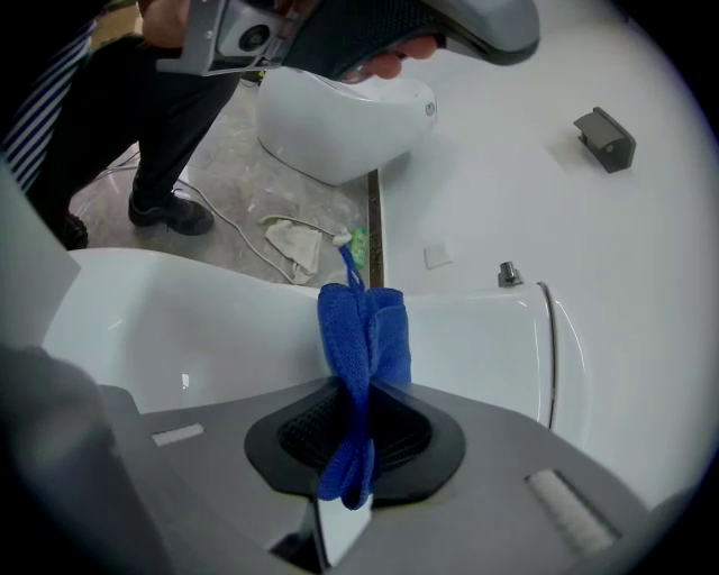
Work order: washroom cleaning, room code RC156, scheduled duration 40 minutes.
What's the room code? RC156
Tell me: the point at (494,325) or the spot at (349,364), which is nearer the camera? the spot at (349,364)
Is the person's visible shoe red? No, the shoe is black.
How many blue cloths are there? Just one.
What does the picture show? A gripper holds a blue cloth over a white bathroom fixture, with a person in dark trousers and another white fixture nearby.
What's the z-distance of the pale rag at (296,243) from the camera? 61.2 cm
